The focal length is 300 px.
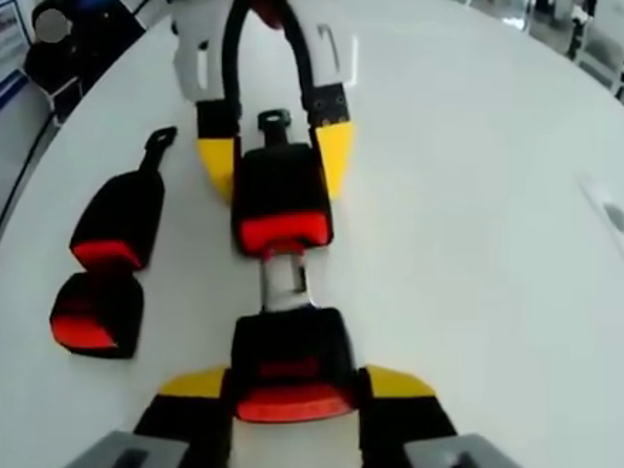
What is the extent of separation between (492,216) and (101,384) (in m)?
0.258

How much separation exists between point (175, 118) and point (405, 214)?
23.7cm

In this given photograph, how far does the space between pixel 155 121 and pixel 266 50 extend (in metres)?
0.204

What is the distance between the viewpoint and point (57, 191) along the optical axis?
0.704 feet

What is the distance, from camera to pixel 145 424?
59 millimetres

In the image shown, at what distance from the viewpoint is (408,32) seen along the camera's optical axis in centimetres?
43.6

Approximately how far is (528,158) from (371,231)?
0.598ft

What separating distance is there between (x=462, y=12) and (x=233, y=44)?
995mm

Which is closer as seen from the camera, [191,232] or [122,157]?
[191,232]

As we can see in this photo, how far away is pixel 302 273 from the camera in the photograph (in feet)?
0.464

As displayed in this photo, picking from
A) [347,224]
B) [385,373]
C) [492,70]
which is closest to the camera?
[385,373]

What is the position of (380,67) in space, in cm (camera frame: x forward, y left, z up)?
(31.7, -8.6, 20.0)

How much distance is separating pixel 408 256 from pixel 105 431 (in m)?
0.190

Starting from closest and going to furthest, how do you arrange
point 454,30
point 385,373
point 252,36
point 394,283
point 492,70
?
point 385,373 < point 394,283 < point 492,70 < point 252,36 < point 454,30

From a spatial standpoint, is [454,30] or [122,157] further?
[454,30]

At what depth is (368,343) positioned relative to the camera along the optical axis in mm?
133

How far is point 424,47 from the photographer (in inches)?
14.98

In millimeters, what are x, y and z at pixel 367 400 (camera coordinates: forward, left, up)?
(84, -19, -53)

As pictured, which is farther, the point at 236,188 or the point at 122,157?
the point at 122,157

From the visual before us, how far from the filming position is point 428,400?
76 millimetres

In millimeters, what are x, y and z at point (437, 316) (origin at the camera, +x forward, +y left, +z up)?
(139, -64, -41)

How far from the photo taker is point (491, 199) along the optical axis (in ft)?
0.608

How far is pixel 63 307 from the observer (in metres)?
0.110
